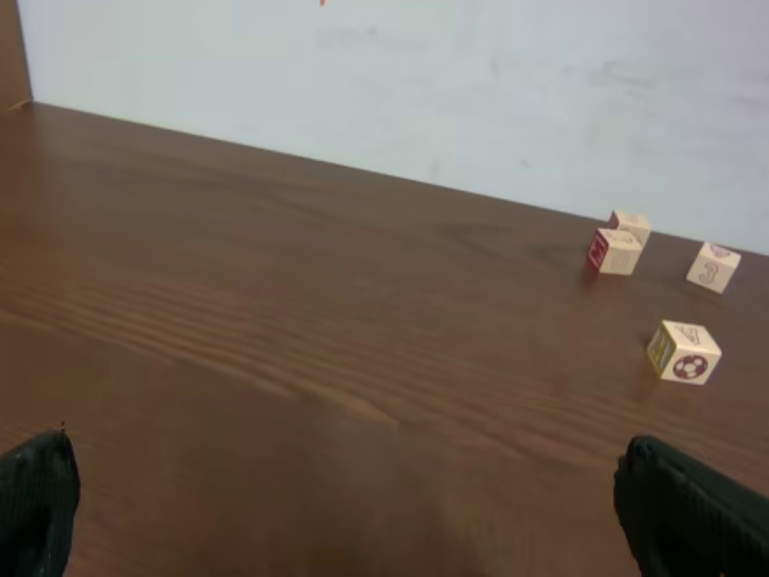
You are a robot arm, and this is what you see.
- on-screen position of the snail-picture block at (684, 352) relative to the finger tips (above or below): Above.
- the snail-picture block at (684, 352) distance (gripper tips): 35.6 centimetres.
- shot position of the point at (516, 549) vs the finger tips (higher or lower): Lower.
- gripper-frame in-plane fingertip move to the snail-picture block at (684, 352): 22.2 centimetres to the right, 14.4 centimetres down.
